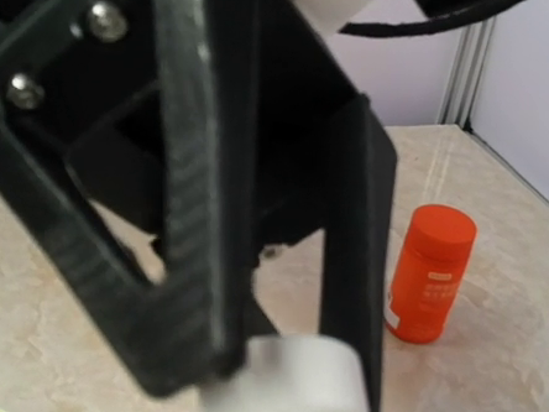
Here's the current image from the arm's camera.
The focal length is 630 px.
Input: Suppose the camera sits at the origin with axes x right, y down, z forward. Where, in m, is the orange-red bottle?
Output: (0.121, 0.037, 0.458)
